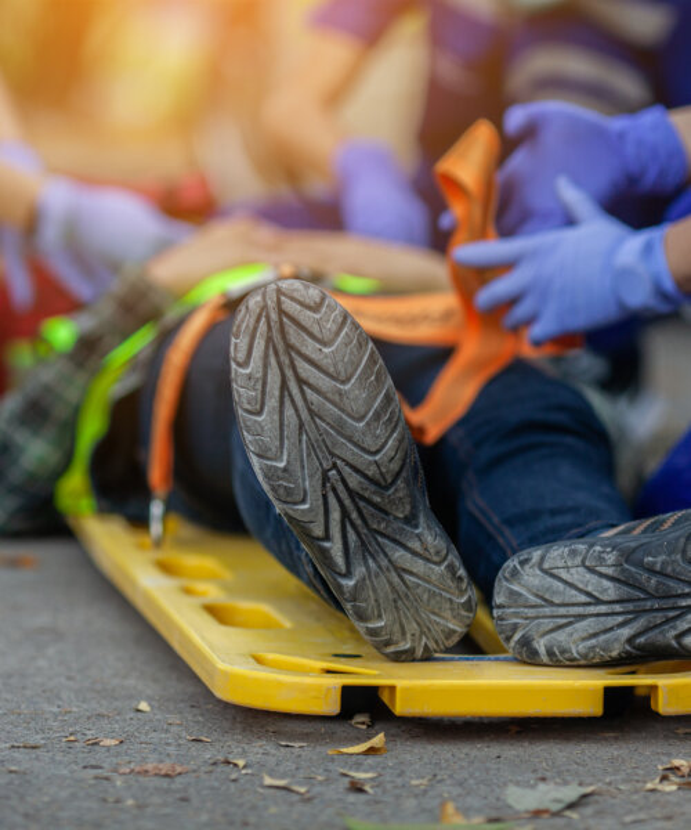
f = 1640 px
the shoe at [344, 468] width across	0.4 feet
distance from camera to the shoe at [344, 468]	3.9 feet
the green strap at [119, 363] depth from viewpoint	5.9 feet
